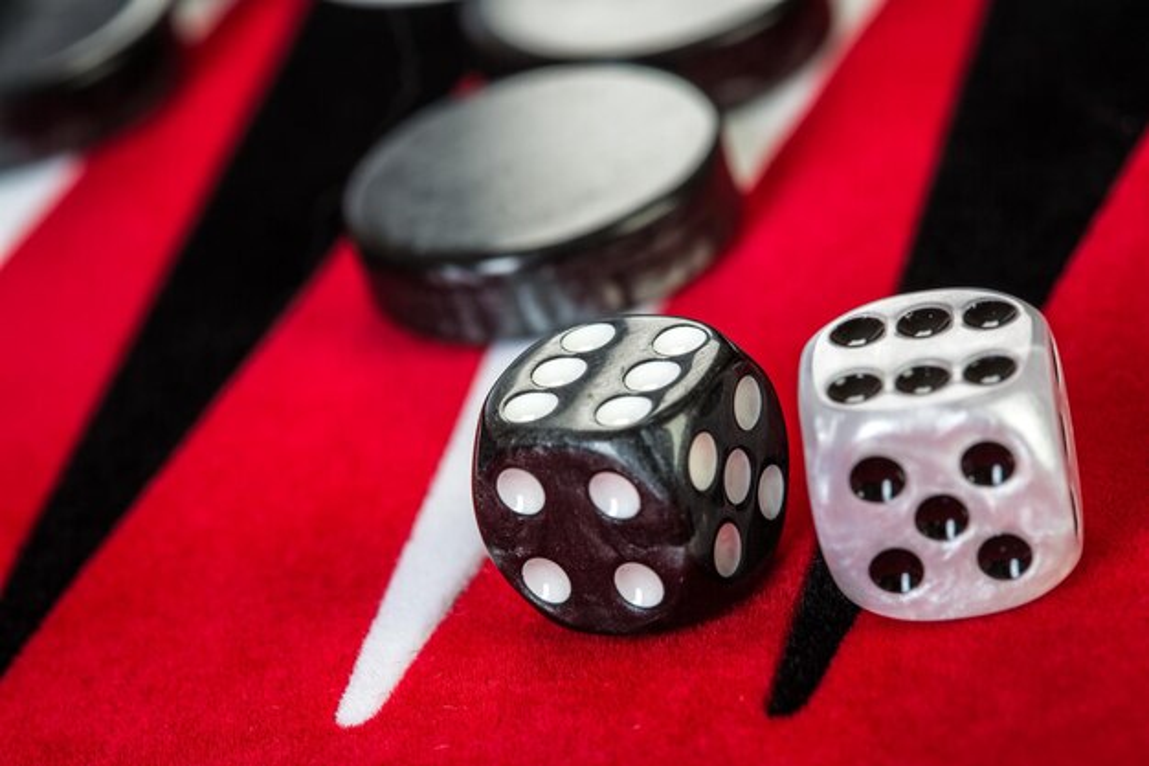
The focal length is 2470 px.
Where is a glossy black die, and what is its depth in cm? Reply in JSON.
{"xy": [632, 474], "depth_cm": 12.5}
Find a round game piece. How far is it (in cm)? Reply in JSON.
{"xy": [544, 201], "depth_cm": 17.3}
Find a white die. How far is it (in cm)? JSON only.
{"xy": [940, 456], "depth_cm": 12.2}
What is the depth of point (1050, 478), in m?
0.12
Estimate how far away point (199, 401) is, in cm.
17.5
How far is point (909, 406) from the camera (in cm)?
12.2
